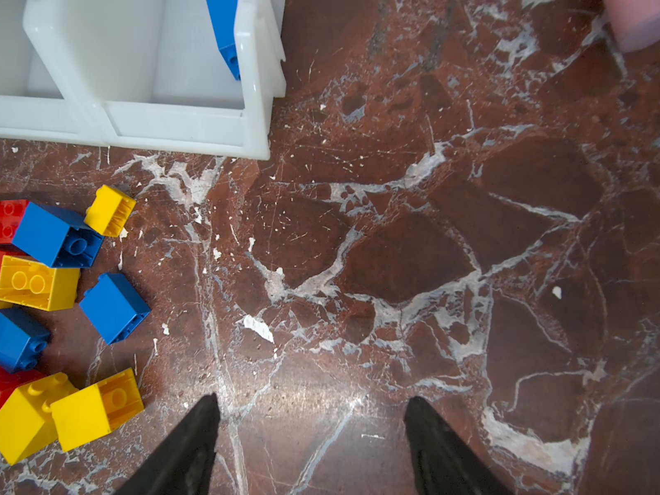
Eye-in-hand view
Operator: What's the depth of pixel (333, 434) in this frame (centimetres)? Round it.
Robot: 20
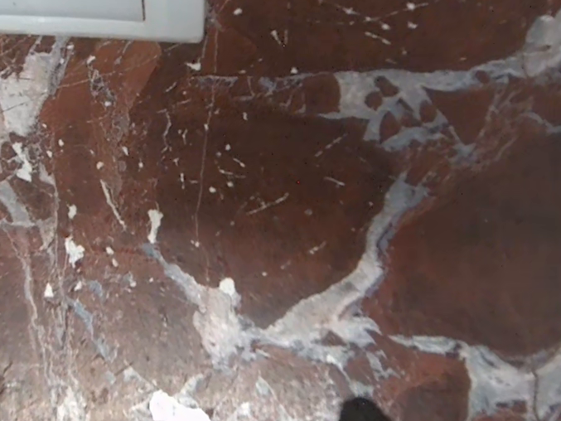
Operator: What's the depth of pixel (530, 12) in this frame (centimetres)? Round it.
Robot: 18
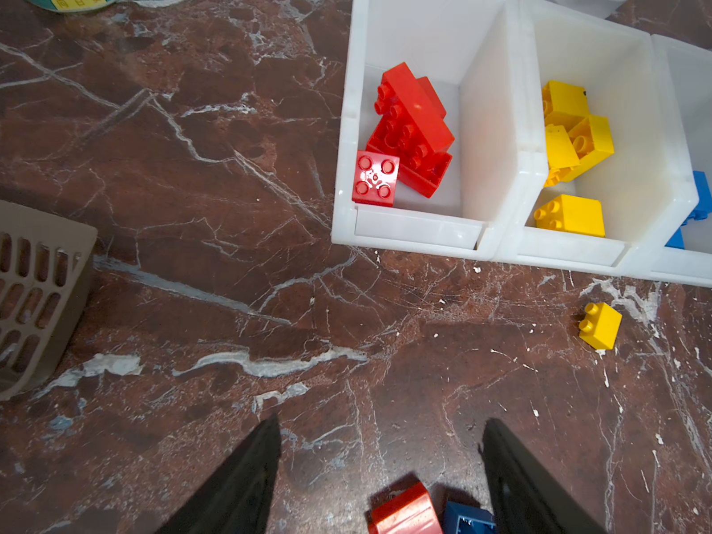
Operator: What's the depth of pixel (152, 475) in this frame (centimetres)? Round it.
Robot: 19
